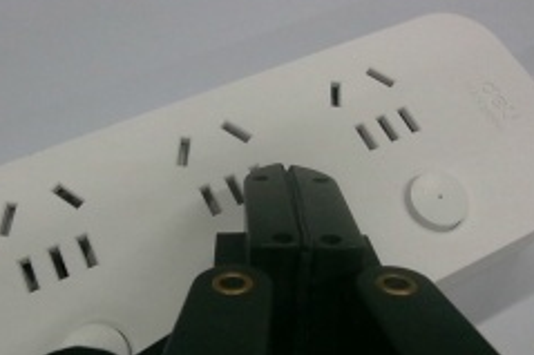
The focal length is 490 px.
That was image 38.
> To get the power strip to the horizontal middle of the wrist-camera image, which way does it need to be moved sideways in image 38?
Right.
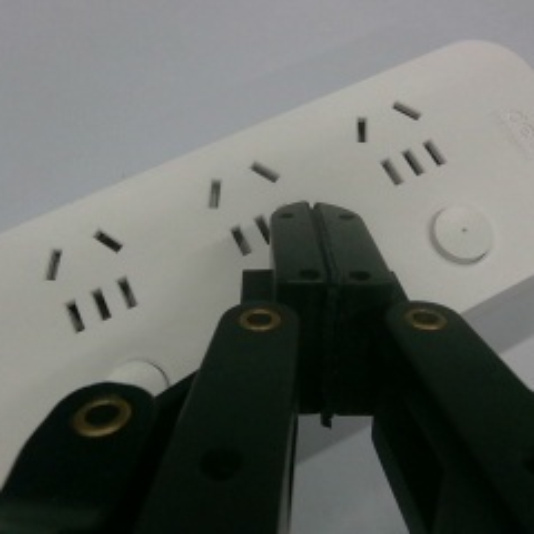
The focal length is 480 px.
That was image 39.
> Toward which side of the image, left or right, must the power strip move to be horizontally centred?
Left.
